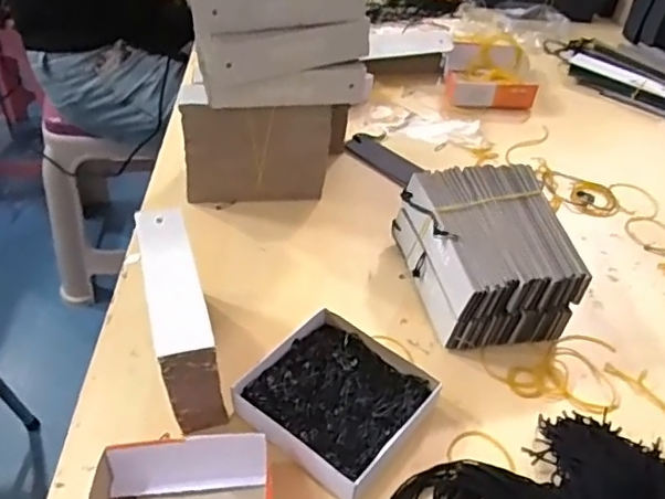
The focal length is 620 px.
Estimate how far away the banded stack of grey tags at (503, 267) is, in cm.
49.6
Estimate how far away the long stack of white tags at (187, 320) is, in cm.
41.4
